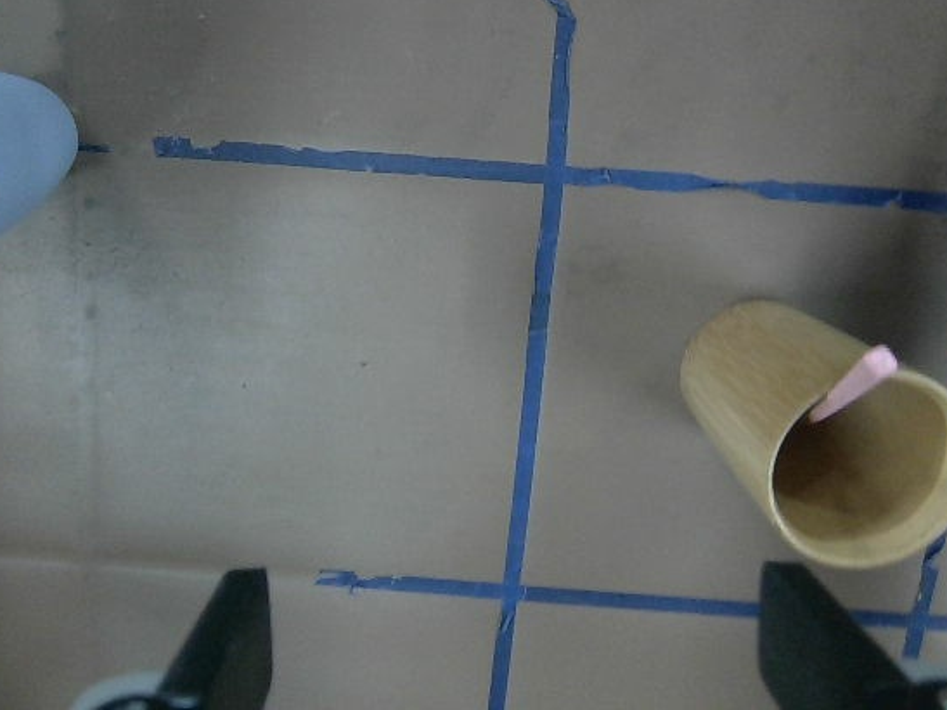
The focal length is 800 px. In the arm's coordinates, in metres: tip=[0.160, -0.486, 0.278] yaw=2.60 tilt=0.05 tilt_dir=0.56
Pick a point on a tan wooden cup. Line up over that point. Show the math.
Tan wooden cup: at (864, 485)
Going straight down, the gripper lands at: (486, 330)
Error right in the picture ≈ 0.168 m
Error up in the picture ≈ -0.059 m
Picture right, in the arm's axes = (cos(yaw), sin(yaw)) = (cos(2.60), sin(2.60)) = (-0.857, 0.516)
Picture up, in the arm's axes = (-sin(yaw), cos(yaw)) = (-0.516, -0.857)
Move = error right · picture right + error up · picture up = 0.168 · (-0.857, 0.516) + (-0.059) · (-0.516, -0.857) = (-0.114, 0.137) m
Goal = tip + move = (0.160, -0.486) + (-0.114, 0.137) = (0.046, -0.349) m
Length of the move = √((-0.114)² + 0.137²) = 0.178 m
Lined up to begin with (within 0.02 m)? 0.178 ≥ 0.02, so no
